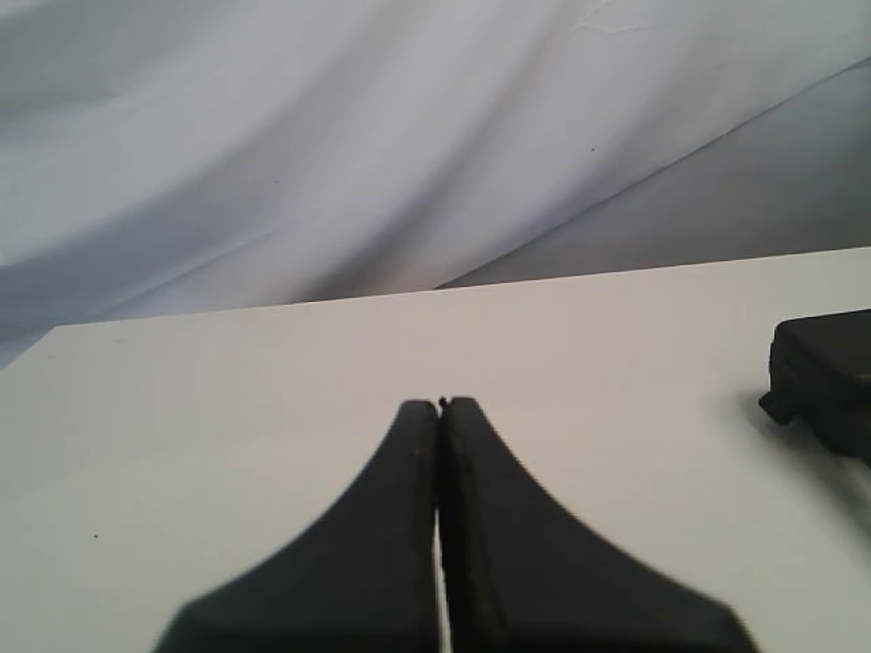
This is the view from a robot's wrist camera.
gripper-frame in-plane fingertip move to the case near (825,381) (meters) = 0.230 right; 0.116 down
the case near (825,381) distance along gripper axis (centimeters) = 25.6
